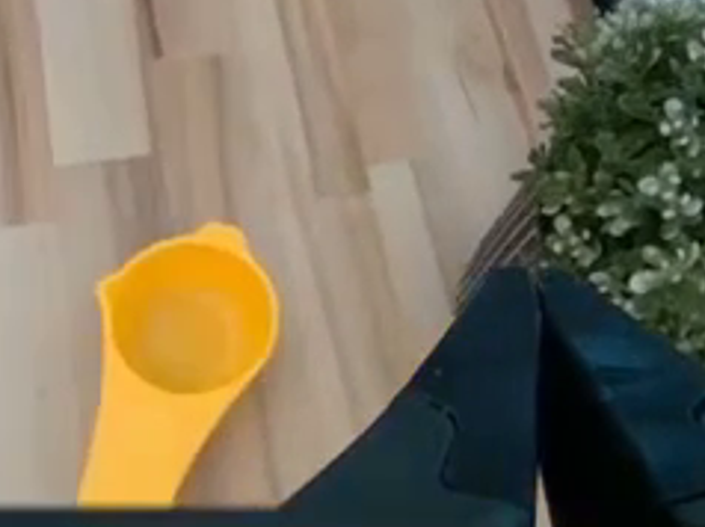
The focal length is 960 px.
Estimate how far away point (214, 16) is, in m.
0.478
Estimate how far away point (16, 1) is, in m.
0.452
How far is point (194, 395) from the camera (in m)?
0.358
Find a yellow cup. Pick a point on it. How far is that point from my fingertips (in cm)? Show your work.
Where the fingertips would meet: at (542, 302), depth ≈ 10.9 cm
Yellow cup: at (191, 300), depth ≈ 39.5 cm
Ahead = object depth − fingertip depth = 39.5 − 10.9 = 28.6 cm
Right of the fingertips ≈ -11.7 cm
Down from the fingertips ≈ 4.8 cm
Distance = √(ahead² + right² + down²) = √(28.6² + (-11.7)² + 4.8²) = 31.3 cm
